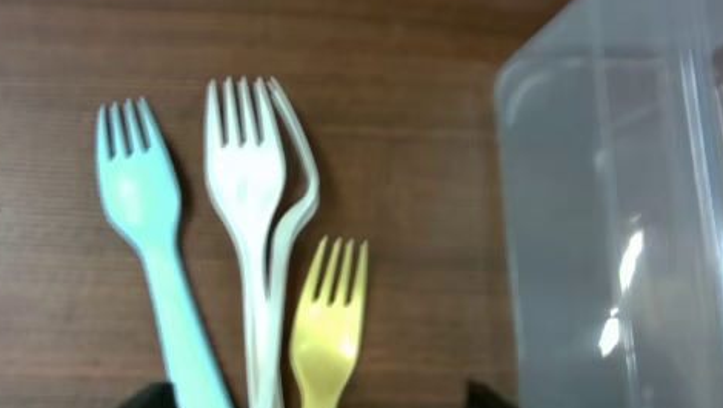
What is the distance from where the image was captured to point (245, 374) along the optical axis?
179mm

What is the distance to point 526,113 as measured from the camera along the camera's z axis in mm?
224

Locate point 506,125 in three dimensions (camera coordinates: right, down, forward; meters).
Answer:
(0.062, -0.033, 0.221)

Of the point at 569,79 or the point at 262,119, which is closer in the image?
the point at 262,119

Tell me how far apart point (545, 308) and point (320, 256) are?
98 millimetres

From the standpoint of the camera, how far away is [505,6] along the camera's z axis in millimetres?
230

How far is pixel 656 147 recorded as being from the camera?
237 millimetres

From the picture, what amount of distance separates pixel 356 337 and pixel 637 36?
0.625ft

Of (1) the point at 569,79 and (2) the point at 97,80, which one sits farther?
(1) the point at 569,79

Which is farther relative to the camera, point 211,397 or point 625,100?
point 625,100

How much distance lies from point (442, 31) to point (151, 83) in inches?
4.81

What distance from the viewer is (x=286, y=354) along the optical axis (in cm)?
18.2

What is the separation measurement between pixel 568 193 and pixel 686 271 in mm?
66

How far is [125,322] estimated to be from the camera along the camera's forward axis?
0.562 ft

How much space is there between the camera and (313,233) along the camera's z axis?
0.19 metres

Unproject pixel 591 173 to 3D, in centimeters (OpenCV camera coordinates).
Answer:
(10.0, -1.3, 22.7)

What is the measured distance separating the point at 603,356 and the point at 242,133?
6.87 inches

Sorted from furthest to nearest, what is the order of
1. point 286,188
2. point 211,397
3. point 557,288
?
1. point 557,288
2. point 286,188
3. point 211,397

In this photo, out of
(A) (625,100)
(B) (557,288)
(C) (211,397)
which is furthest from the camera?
(A) (625,100)

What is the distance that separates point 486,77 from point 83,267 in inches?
7.03

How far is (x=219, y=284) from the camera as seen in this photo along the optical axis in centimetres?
18.2

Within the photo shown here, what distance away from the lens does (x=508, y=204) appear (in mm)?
215

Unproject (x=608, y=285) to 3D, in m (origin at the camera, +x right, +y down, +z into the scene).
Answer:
(0.106, 0.035, 0.221)
